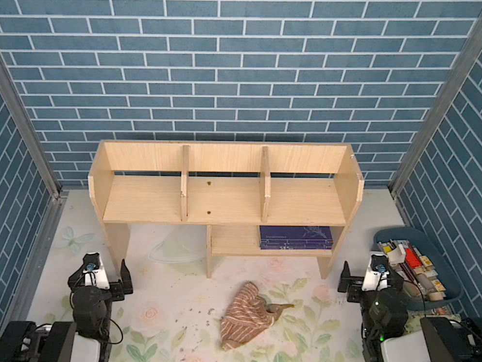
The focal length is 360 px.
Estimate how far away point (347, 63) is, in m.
0.936
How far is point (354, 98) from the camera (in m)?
1.006
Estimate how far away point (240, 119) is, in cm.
106.1
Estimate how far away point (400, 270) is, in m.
1.003
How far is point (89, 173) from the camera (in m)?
0.759
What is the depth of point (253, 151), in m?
0.834
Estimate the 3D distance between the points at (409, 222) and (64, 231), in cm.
113.2
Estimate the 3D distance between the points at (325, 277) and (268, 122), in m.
0.481
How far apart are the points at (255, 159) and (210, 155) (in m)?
0.107
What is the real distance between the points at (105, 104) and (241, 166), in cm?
45.7
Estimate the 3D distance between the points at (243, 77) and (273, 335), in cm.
68.2
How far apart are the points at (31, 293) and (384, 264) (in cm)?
90.2
